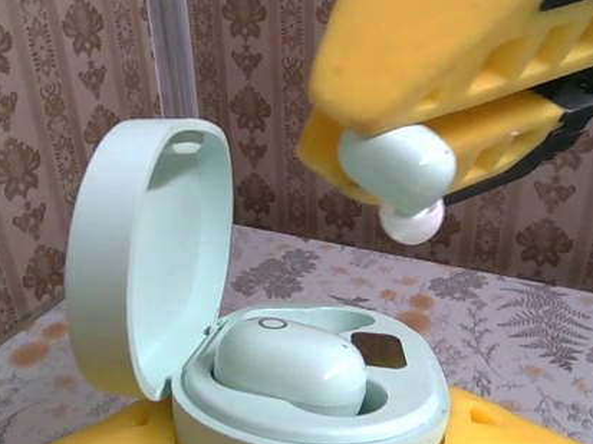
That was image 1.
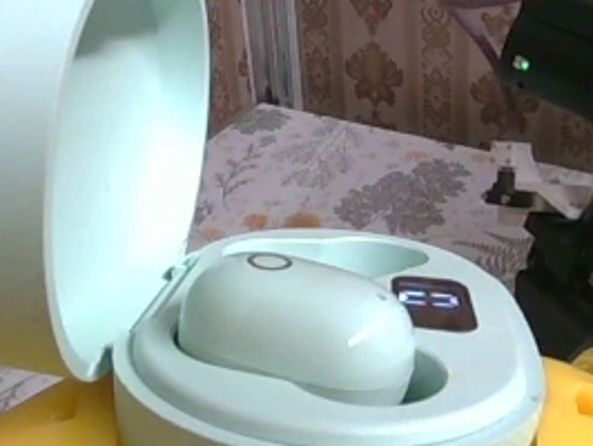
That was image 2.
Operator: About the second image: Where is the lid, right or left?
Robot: Left
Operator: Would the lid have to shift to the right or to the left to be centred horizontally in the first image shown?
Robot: Right
